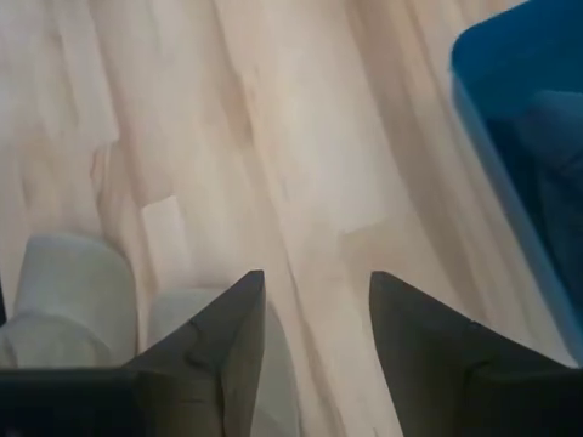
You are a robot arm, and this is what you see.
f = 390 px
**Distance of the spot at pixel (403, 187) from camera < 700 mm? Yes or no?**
yes

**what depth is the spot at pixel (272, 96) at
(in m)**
Estimated at 0.361 m.

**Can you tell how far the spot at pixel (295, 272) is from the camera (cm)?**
Close to 34.2 cm.

